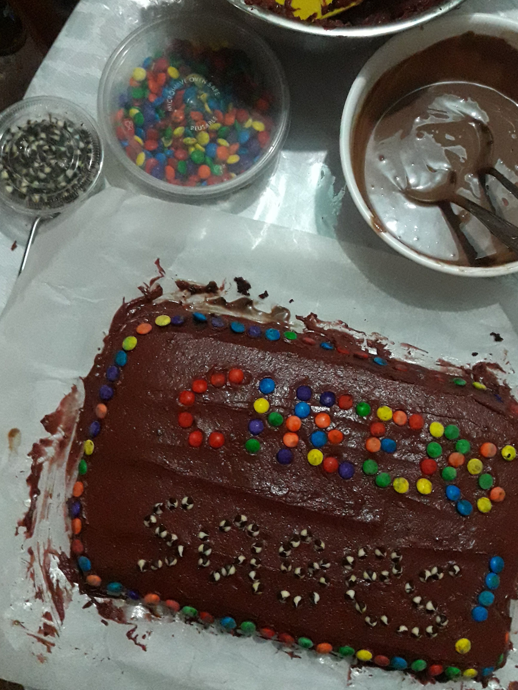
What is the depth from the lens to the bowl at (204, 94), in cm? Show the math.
Edges: (97, 105), (289, 105)
Actual span across the view ≈ 12.5 cm
Span in the image = 289 − 97 = 192 px
Focal length ≈ 720 px
Depth = focal length × actual span / span in the image = 720 × 12.5 / 192 = 46.9 cm
